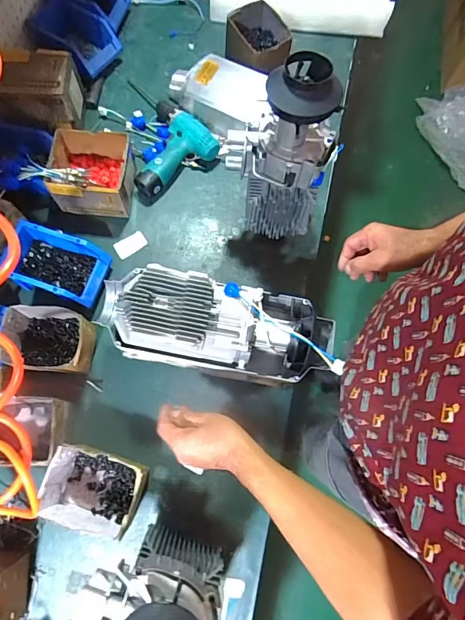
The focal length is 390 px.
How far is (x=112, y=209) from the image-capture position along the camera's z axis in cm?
80.5

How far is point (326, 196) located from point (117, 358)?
550 mm

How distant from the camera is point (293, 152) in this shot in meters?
0.632

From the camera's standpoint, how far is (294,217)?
2.461 ft

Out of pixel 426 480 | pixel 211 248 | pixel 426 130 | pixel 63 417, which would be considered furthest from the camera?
pixel 426 130

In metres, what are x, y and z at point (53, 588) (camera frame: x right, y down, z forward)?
(-0.303, 0.472, 0.634)

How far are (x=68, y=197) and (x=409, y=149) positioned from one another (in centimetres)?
156.7

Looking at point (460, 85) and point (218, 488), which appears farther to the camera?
point (460, 85)

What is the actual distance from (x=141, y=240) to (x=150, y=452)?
16.82 inches

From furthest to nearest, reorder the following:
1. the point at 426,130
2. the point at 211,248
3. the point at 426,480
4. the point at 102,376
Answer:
the point at 426,130
the point at 211,248
the point at 102,376
the point at 426,480

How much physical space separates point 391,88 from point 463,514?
7.160ft

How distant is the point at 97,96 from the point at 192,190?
1.100 feet

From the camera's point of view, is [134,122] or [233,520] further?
[134,122]

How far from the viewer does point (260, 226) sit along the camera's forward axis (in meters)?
0.775

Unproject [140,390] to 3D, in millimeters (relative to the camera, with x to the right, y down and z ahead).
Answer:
(-179, 156, 739)

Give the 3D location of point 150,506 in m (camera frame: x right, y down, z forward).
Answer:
(-0.148, 0.350, 0.679)

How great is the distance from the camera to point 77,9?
907 millimetres

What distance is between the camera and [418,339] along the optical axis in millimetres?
330

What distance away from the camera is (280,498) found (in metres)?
0.437

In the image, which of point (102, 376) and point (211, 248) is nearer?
point (102, 376)

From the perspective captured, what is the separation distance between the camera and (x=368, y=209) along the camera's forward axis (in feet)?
5.706

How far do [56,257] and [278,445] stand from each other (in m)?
0.574

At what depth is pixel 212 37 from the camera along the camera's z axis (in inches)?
40.24
